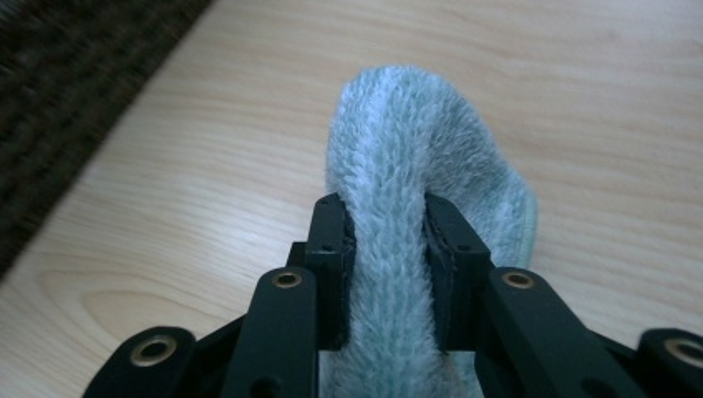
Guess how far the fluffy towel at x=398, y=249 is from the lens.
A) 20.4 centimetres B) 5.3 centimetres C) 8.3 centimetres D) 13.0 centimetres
C

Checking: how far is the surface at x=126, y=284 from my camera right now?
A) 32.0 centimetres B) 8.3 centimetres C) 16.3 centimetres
C

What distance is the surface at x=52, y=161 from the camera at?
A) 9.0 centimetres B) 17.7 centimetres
B

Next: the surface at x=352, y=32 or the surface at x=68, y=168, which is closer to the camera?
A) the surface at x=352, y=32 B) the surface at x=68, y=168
B

